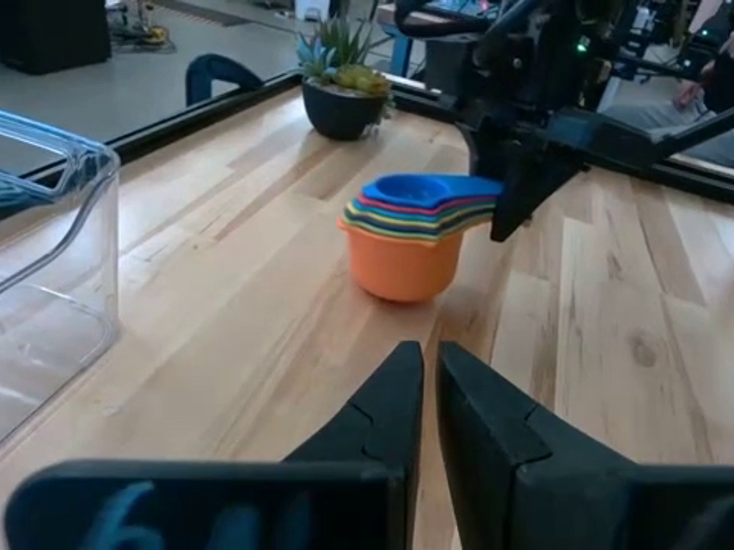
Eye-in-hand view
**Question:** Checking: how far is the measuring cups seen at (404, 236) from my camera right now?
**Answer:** Estimated at 31.8 cm.

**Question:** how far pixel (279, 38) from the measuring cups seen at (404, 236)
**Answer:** Approximately 451.3 cm.

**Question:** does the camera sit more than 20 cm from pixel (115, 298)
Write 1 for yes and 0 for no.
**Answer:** 1

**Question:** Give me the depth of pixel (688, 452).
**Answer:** 28.7 cm.

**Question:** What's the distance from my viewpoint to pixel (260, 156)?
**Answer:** Maybe 53.4 cm.

